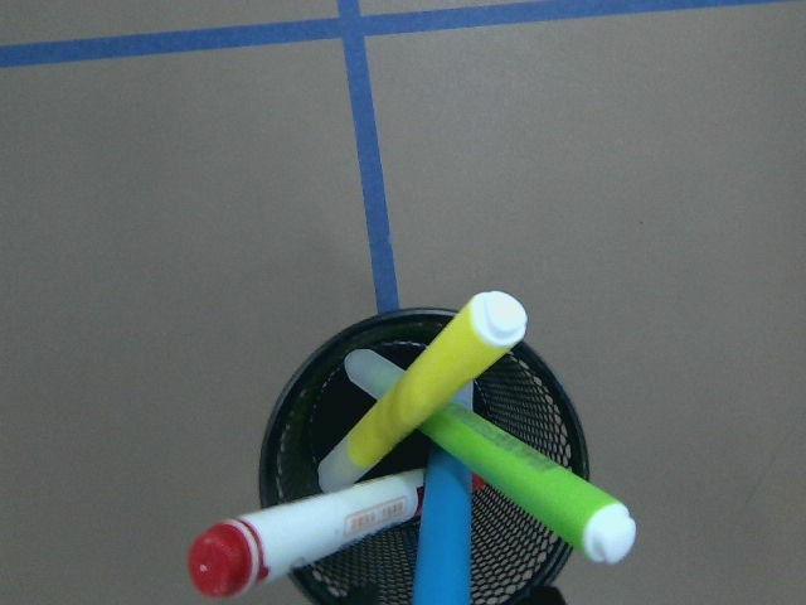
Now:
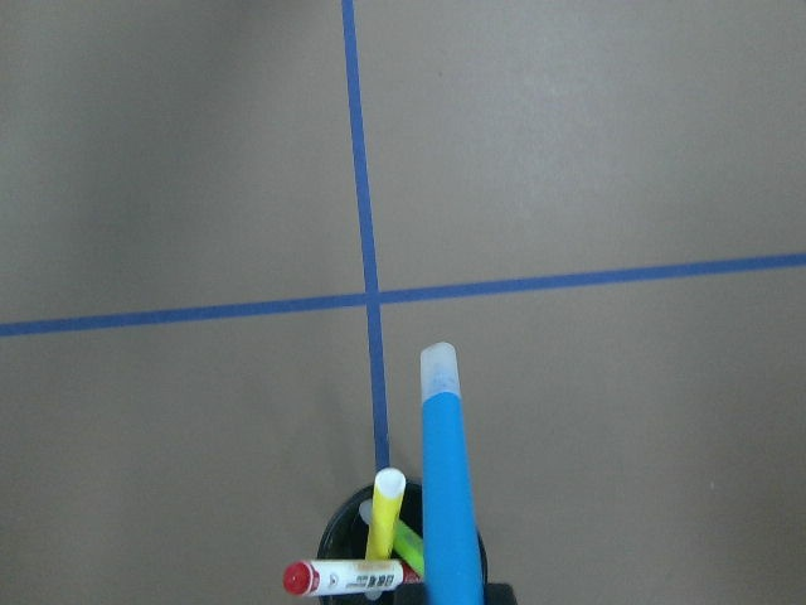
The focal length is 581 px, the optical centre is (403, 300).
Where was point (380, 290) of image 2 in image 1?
[363, 14]
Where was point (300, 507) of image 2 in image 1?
[259, 355]
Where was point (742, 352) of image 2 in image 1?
out of view
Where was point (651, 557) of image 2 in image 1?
[783, 390]
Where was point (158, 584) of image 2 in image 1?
[31, 491]
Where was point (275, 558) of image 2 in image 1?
[225, 436]
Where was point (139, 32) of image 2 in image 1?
out of view
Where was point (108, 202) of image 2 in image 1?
out of view
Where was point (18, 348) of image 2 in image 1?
out of view
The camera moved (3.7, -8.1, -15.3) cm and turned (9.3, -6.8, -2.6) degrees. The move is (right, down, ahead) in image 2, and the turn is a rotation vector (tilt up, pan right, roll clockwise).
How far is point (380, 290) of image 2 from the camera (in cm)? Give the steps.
Same point in image 1: (363, 14)
Lens distortion: small
With the camera's turn undone = (363, 14) rotated by (-9.3, 6.8, 2.6) degrees = (443, 124)
Shift in y = 124 − 290 = -166 px
Pixels from centre = 124 − 300 = -176 px
Depth = (focal length × move down − pixels from centre × move ahead) ÷ shift = (581 × (-8.1) − (-176) × (-15.3)) ÷ (-166) = (-4706.1 − 2692.8) ÷ (-166) = -7398.9 ÷ (-166) = 44.6 cm
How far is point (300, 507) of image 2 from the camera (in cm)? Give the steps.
Same point in image 1: (259, 355)
Lens distortion: small
With the camera's turn undone = (259, 355) rotated by (-9.3, 6.8, 2.6) degrees = (323, 445)
Shift in y = 445 − 507 = -62 px
Pixels from centre = 445 − 300 = 145 px
Depth = (focal length × move down − pixels from centre × move ahead) ÷ shift = (581 × (-8.1) − 145 × (-15.3)) ÷ (-62) = (-4706.1 − (-2218.5)) ÷ (-62) = -2487.6 ÷ (-62) = 40.1 cm
